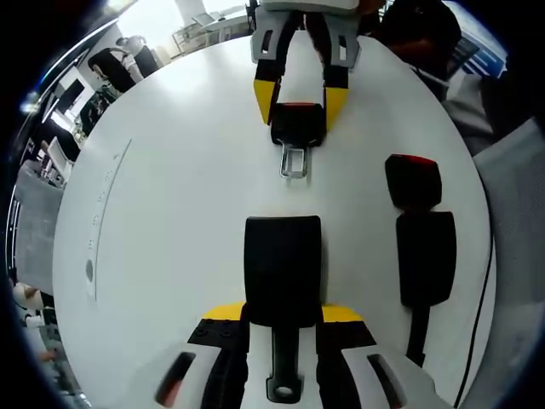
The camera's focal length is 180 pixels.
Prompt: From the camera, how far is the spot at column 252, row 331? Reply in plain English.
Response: Along the camera's viewing axis, the spot at column 252, row 331 is 12.3 cm out.

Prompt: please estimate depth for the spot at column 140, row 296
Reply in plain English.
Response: The photo places the spot at column 140, row 296 at a depth of 14.0 cm.

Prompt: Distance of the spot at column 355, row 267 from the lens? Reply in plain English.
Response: The photo places the spot at column 355, row 267 at a depth of 12.9 cm.

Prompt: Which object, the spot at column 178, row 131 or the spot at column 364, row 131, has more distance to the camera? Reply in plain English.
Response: Of the spot at column 178, row 131 and the spot at column 364, row 131, the one sitting further away is the spot at column 178, row 131.

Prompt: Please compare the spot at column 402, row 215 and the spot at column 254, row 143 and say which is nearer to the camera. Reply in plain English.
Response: Comparing how far the spot at column 402, row 215 and the spot at column 254, row 143 are from the camera, the nearer is the spot at column 402, row 215.

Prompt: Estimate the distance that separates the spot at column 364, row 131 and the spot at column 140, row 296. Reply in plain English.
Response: Straight-line distance, the spot at column 364, row 131 to the spot at column 140, row 296: 30.4 cm.

